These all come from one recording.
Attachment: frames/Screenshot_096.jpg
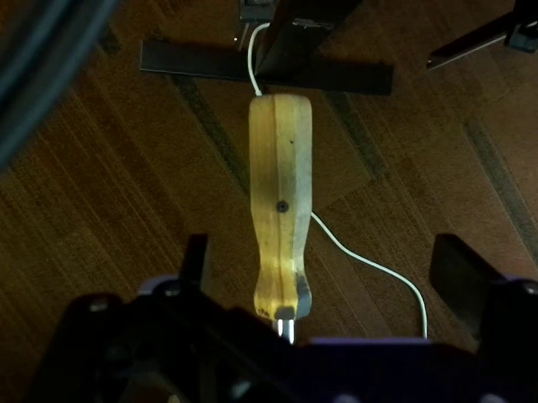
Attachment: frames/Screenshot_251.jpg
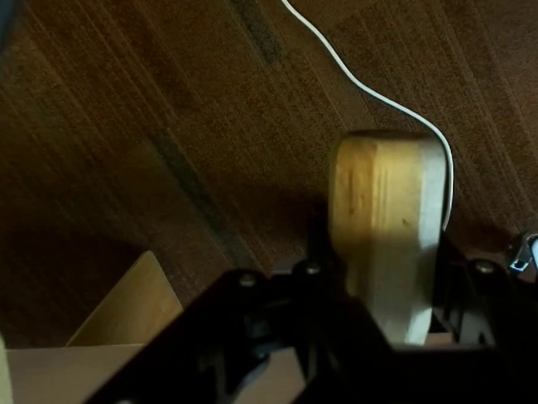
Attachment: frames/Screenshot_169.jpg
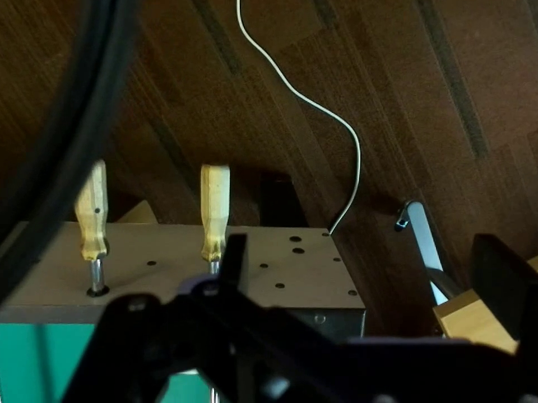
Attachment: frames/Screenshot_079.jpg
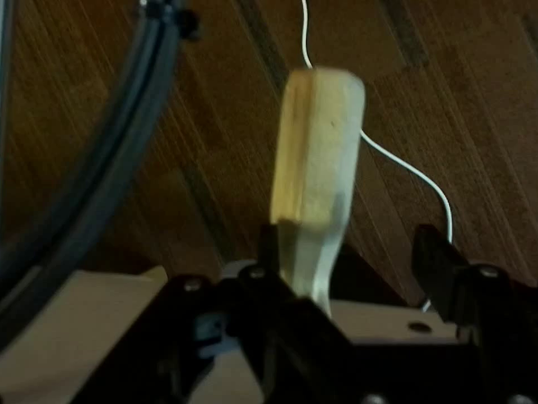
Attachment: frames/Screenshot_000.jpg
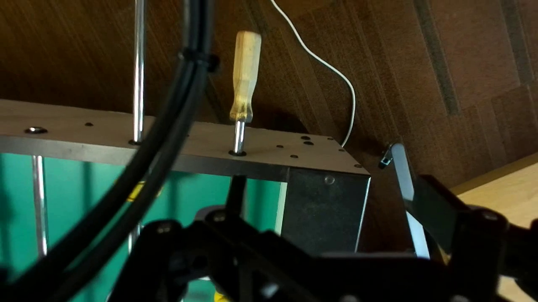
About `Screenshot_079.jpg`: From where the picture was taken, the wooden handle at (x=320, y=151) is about 17.2 cm away.
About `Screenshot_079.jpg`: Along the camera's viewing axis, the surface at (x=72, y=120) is 103.8 cm out.
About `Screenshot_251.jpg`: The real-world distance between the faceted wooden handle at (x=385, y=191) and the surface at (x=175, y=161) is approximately 90.4 cm.
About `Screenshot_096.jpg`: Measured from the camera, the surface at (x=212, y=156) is 107.1 cm away.
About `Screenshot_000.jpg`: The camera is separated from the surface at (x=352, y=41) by 125.6 cm.
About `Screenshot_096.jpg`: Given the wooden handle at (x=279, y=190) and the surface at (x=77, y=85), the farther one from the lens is the surface at (x=77, y=85).
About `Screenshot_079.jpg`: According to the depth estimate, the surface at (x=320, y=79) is 16.8 cm from the camera.
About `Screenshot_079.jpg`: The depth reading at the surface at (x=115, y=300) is 38.0 cm.
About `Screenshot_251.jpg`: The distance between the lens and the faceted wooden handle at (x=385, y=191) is 13.4 cm.
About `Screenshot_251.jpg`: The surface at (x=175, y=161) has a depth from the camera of 100.0 cm.
